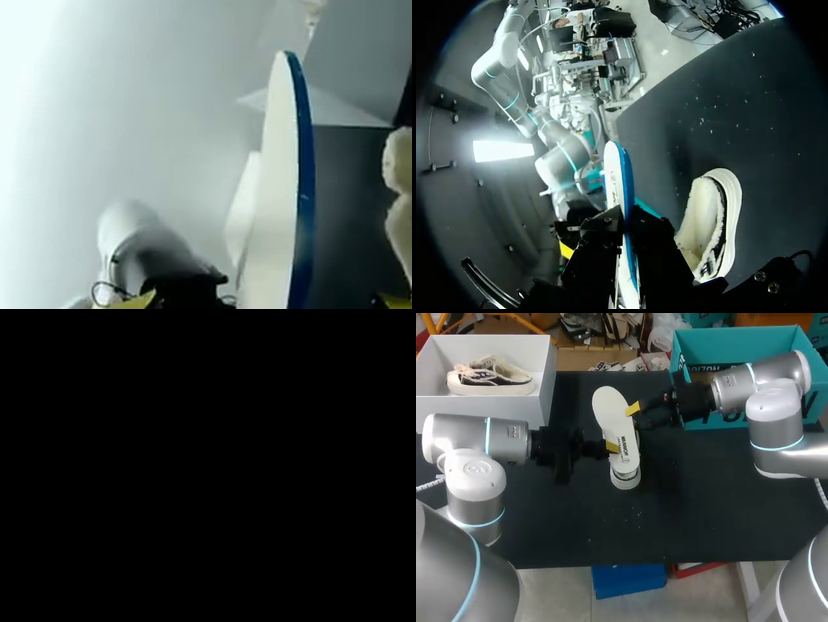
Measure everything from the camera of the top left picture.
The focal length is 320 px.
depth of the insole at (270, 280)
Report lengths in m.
0.11
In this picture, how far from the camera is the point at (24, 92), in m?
1.45
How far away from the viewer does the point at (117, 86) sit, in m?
1.49
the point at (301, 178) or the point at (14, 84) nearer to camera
point at (301, 178)
